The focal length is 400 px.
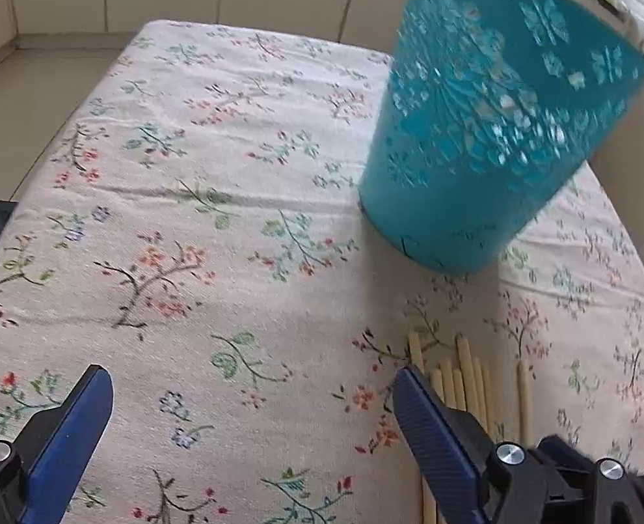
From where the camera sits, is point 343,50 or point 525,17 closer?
point 525,17

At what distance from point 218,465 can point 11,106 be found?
119.0 centimetres

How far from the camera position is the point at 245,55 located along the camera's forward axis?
31.8 centimetres

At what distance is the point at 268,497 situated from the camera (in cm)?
12.8

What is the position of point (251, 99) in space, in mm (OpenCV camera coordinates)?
(-49, -120, 276)

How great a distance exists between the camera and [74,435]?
0.07 m

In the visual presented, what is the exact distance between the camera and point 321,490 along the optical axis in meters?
0.14

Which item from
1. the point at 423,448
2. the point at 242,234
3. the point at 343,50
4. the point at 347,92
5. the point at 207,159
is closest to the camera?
the point at 423,448

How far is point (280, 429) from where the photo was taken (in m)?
0.15

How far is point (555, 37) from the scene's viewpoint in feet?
0.35

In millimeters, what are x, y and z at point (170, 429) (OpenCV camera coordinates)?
(-55, 63, 133)

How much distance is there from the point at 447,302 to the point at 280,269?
0.09 metres

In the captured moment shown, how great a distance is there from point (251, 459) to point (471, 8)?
18.7cm

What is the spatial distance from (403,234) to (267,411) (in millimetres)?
118

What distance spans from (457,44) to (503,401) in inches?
6.52

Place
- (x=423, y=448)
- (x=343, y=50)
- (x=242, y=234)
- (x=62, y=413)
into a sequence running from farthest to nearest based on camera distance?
(x=343, y=50), (x=242, y=234), (x=423, y=448), (x=62, y=413)

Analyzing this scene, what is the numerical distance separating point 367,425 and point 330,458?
22 millimetres

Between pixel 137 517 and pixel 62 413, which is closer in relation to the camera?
pixel 62 413

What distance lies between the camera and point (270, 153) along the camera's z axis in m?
0.24

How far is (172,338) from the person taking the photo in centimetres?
15.5

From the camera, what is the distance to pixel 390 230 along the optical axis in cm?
22.0

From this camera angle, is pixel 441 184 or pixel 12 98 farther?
pixel 12 98

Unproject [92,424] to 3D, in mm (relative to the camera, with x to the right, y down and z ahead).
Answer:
(-59, 44, 87)
